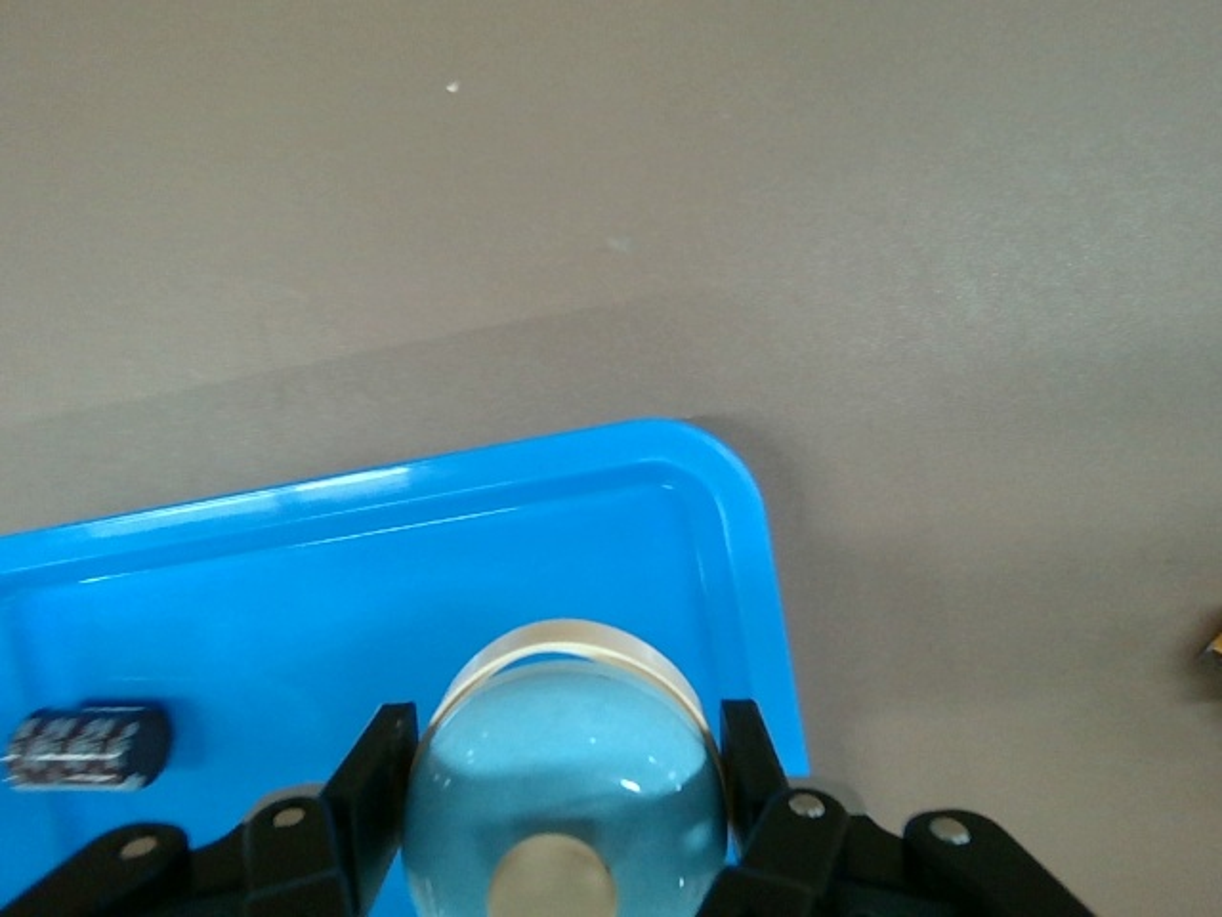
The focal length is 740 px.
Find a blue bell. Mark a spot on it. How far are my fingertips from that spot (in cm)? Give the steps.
Where the fingertips would meet: at (566, 730), depth ≈ 16.4 cm
Blue bell: at (566, 768), depth ≈ 11.6 cm
Ahead = object depth - fingertip depth = 11.6 - 16.4 = -4.8 cm
Right of the fingertips ≈ 0.3 cm
Down from the fingertips ≈ -1.1 cm
Total distance = √(ahead² + right² + down²) = √((-4.8)² + 0.3² + (-1.1)²) = 4.9 cm
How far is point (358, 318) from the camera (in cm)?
27.4
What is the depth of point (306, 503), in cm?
24.5
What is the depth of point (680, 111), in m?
0.26
